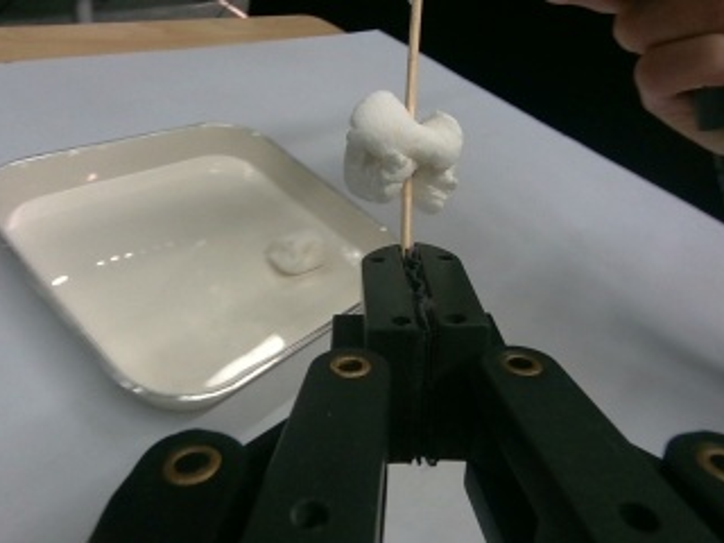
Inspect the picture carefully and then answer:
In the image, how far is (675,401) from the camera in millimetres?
259

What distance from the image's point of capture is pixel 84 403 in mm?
168

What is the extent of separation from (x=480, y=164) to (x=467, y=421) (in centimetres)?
34.4

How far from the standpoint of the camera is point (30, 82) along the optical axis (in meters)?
0.299

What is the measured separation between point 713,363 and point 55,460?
0.339 metres

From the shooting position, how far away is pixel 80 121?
0.936 feet

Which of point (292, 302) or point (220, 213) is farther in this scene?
point (220, 213)

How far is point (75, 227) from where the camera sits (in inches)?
8.78

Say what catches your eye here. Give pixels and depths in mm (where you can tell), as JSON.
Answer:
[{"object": "shallow white tray", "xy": [50, 182], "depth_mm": 230}, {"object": "thin wooden skewer", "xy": [410, 69]}]

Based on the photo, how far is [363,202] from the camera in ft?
1.003

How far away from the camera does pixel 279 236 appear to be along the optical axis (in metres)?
0.259

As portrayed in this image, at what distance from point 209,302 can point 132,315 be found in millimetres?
31

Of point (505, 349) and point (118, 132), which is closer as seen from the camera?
point (505, 349)

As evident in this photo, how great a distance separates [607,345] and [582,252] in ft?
0.287

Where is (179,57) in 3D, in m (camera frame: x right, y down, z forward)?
(-0.142, -0.167, 0.380)

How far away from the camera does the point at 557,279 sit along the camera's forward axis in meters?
0.309

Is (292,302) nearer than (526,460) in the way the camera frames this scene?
No

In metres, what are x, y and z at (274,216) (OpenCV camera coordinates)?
(-0.048, -0.030, 0.270)
